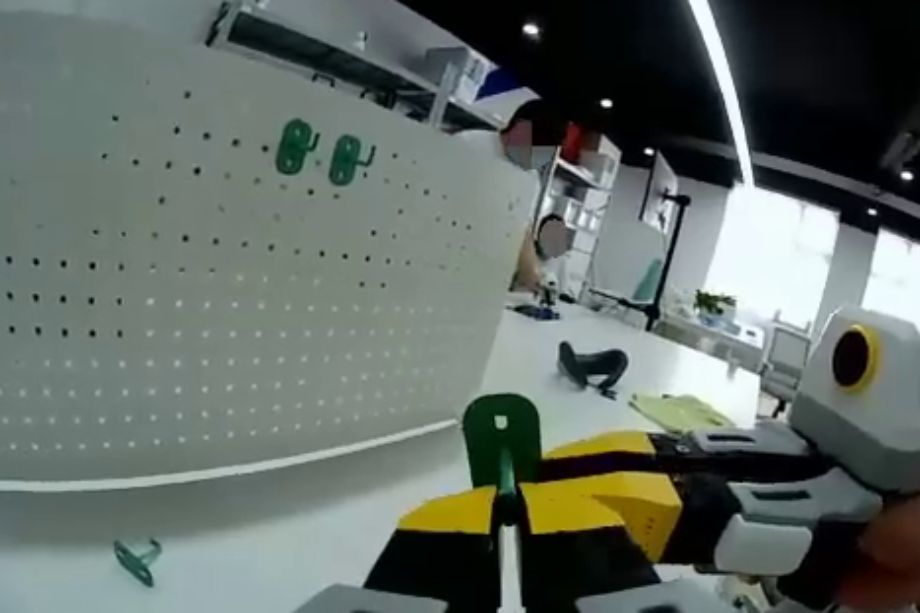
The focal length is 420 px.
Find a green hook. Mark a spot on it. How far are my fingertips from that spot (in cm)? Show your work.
Where the fingertips would meet: pixel (492, 452), depth ≈ 12.4 cm
Green hook: pixel (501, 436), depth ≈ 13.2 cm
Ahead = object depth − fingertip depth = 13.2 − 12.4 = 0.8 cm
Right of the fingertips ≈ 0.3 cm
Down from the fingertips ≈ -0.3 cm
Distance = √(ahead² + right² + down²) = √(0.8² + 0.3² + (-0.3)²) = 0.9 cm
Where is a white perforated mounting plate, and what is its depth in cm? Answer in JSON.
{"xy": [156, 282], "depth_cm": 23.5}
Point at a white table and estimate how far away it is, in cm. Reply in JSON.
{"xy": [255, 578], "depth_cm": 22.3}
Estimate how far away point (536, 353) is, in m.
1.074
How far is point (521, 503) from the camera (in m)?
0.103
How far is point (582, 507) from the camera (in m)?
0.087
